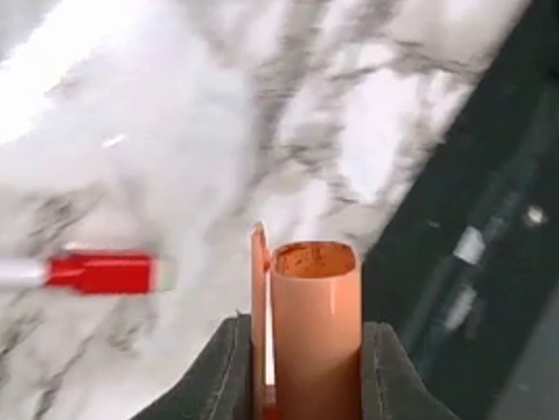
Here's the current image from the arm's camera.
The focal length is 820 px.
The range from the camera to the surface at x=90, y=134 is twenty-six centimetres.
From the surface at x=90, y=134 to the surface at x=34, y=240 it is four centimetres.
The distance from the camera to the surface at x=113, y=281 is twenty-five centimetres.
